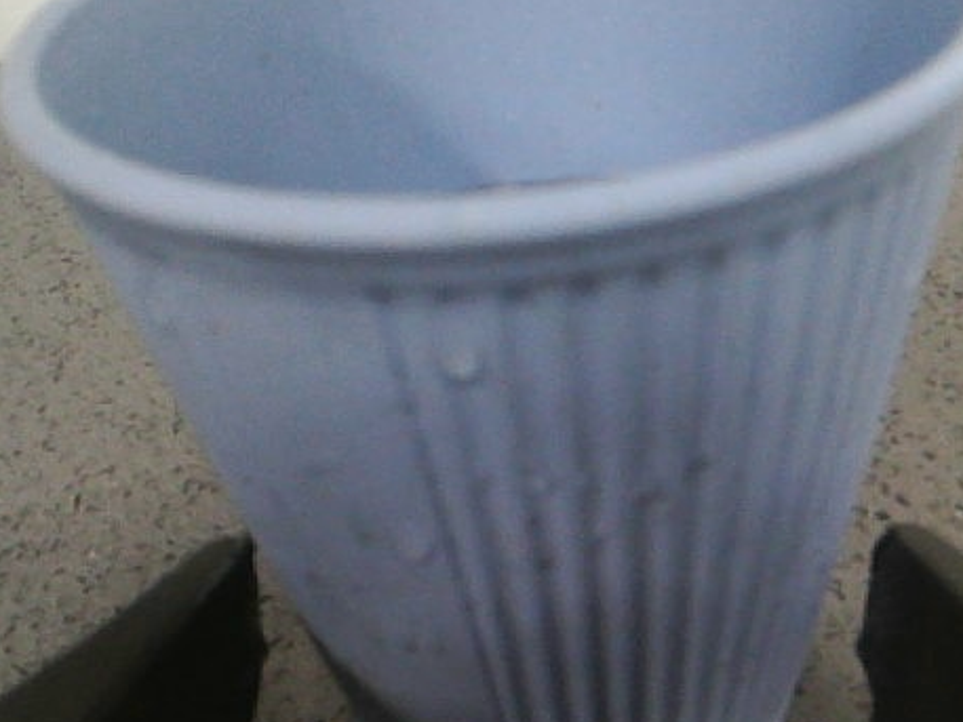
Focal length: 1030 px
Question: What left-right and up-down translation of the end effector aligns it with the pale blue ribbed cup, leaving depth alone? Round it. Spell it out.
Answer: Zero centimetres left, four centimetres up.

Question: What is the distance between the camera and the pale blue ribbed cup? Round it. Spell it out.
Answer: Seven centimetres.

